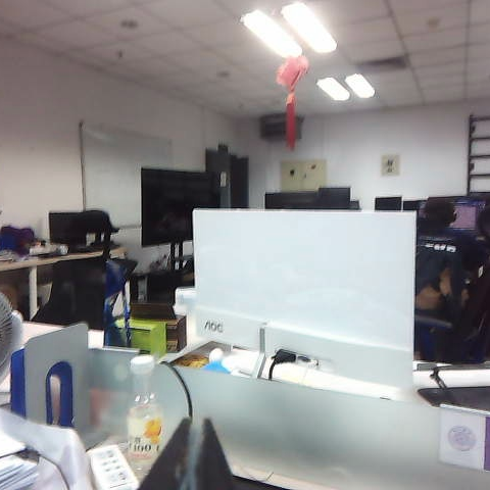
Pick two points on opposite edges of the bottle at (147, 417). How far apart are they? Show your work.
Real span ≈ 5.9 cm
Endpoints: (128, 417), (161, 417)
Apparent span = 161 - 128 = 33 px
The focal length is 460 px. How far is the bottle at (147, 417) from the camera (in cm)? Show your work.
Distance = focal length · real span / apparent span = 460 · 5.9 / 33 = 82.2 cm
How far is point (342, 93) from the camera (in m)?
6.186
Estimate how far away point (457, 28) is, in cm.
445.0
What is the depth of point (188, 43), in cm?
468.6
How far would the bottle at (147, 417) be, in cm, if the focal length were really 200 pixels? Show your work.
Distance = focal length · real span / apparent span = 200 · 5.9 / 33 = 35.8 cm
